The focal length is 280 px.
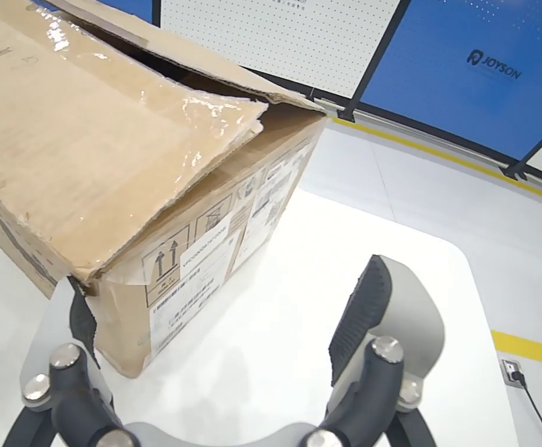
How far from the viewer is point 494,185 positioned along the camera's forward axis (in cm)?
214.1

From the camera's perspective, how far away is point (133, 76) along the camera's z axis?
16.9 centimetres

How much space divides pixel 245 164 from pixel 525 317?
66.25 inches

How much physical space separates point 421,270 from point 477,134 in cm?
251.1

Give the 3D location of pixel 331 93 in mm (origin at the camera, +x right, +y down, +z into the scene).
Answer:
(436, -939, 2237)

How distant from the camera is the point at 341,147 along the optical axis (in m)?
1.86

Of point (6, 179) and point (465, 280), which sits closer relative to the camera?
point (6, 179)

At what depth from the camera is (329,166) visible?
1664 mm

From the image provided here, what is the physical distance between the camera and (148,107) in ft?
0.52

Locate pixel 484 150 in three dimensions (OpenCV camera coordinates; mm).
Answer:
(1668, -556, 2416)

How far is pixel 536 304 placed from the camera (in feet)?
4.60

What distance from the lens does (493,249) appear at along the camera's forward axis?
5.259 feet

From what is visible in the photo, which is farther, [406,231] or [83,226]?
[406,231]

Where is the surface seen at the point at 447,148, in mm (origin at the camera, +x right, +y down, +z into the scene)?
(1317, -547, 2320)

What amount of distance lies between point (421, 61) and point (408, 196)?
1031 mm

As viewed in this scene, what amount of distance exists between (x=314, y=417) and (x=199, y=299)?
141 mm

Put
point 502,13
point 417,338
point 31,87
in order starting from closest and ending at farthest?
point 417,338, point 31,87, point 502,13

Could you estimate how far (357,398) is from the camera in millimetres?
67

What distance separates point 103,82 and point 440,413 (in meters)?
0.39

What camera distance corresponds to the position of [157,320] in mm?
188

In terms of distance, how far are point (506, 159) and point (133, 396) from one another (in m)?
3.06

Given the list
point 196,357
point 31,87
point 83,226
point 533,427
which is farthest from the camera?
point 533,427

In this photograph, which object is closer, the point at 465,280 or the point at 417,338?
the point at 417,338
